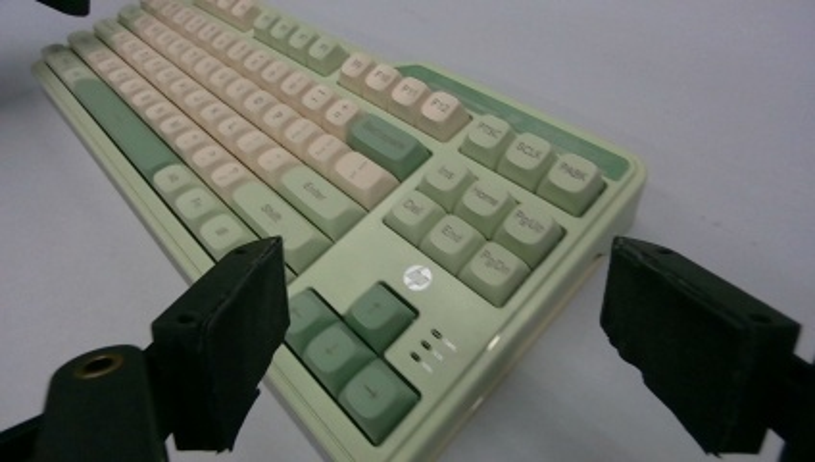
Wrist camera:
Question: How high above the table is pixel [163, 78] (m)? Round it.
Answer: 0.03

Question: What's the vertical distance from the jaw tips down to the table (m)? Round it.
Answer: 0.06

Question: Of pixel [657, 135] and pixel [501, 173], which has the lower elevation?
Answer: pixel [657, 135]

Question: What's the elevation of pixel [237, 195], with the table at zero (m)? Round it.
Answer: 0.03

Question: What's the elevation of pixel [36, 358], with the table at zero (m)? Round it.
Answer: 0.00

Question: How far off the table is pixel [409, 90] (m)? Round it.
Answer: 0.04

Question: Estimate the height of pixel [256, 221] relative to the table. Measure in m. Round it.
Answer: 0.03

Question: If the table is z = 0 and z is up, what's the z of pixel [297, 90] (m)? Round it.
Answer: 0.03

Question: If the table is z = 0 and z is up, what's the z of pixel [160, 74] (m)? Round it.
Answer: 0.03

